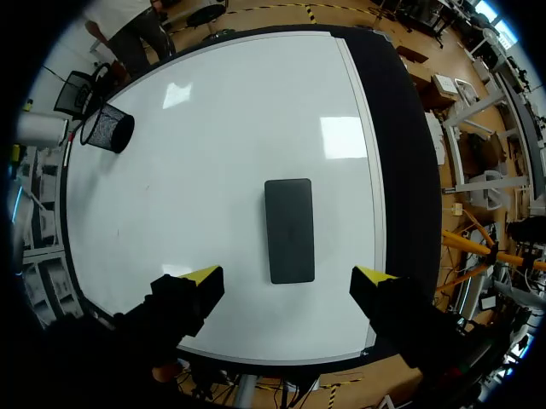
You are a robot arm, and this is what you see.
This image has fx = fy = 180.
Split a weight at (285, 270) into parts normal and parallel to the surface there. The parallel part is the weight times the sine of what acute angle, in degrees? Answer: roughly 1°
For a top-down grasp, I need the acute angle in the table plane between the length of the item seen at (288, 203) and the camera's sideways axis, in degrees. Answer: roughly 87°
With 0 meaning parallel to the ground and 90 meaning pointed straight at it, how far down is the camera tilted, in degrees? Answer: roughly 84°
